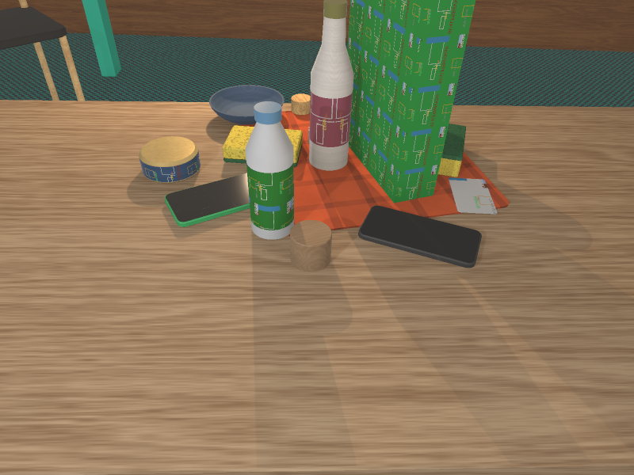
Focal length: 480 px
distance from the spot at (223, 122) to the phone @ (422, 236) is roughly 17 inches
distance from the bottle @ (331, 93) to the can @ (169, 159) is roughly 10 inches
distance from the spot at (135, 404) to the cylinder @ (300, 104) is roughly 23 inches
distance from the spot at (86, 407) to the spot at (456, 385) is roughly 13 inches
distance from the spot at (299, 263) to the spot at (272, 127) is roughly 6 inches
The phone @ (422, 236) lies at roughly 24 inches from the camera.
The z-distance from the camera to the cylinder @ (300, 104) is 34 inches.
